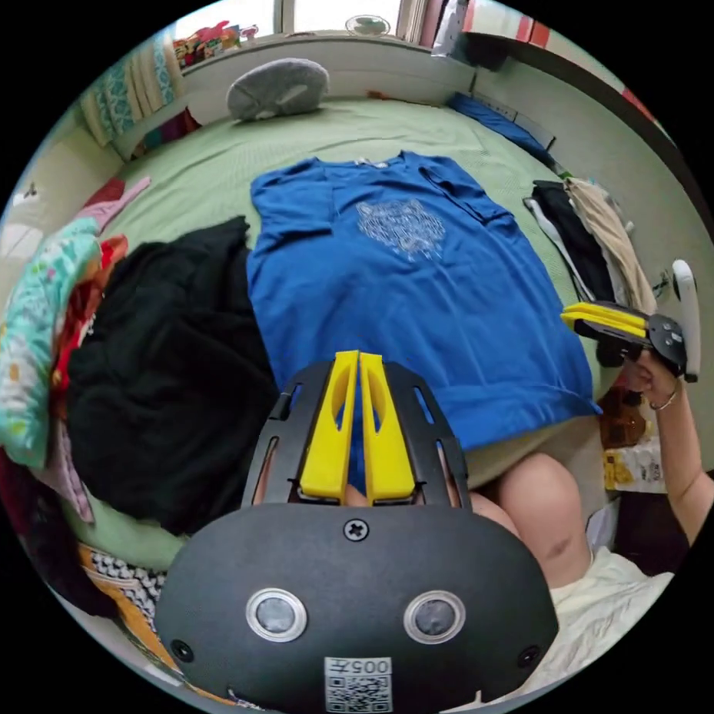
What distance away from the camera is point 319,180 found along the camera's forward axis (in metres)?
0.326

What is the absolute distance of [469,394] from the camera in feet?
0.805

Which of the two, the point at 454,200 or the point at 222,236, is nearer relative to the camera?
the point at 222,236

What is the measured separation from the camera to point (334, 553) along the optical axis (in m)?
0.040

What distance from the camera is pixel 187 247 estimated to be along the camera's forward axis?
9.63 inches

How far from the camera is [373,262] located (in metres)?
0.277

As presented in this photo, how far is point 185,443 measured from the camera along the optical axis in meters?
0.176

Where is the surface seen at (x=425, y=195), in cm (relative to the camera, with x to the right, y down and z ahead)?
(13.2, -31.9, 34.2)

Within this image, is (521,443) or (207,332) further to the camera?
(521,443)

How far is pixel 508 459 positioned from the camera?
228mm

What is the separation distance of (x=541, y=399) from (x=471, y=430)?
139mm

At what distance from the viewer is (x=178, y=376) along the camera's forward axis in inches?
7.22

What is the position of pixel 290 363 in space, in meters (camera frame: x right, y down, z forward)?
(-0.071, 0.006, 0.225)

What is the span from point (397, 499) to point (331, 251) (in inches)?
11.42

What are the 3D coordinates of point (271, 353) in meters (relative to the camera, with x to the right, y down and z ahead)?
(-0.091, -0.004, 0.219)

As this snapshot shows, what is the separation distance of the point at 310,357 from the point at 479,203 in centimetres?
47.5

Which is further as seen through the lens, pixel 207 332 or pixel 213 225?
pixel 213 225

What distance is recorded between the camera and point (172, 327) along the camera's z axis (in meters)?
0.178

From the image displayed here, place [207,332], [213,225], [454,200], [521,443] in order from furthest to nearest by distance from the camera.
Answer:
[454,200]
[213,225]
[521,443]
[207,332]

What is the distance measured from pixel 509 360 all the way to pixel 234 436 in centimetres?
36.5

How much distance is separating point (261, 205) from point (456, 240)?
33.8 centimetres

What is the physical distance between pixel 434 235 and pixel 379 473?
36.5 cm

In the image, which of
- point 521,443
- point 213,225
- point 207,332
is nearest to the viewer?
point 207,332
